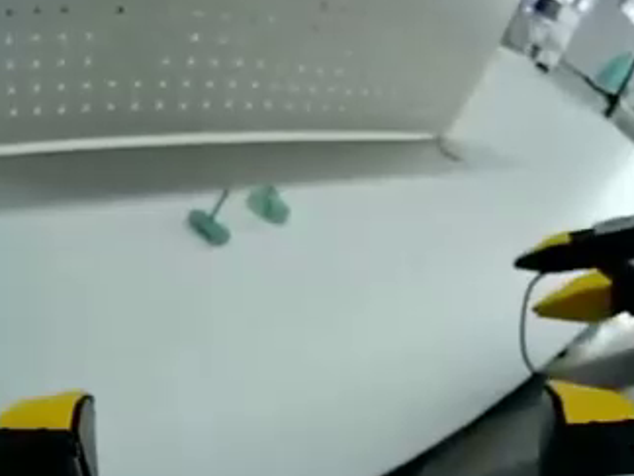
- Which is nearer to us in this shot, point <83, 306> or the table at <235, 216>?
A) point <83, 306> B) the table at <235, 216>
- A) point <83, 306>
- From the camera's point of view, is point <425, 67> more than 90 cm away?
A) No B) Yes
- A) No
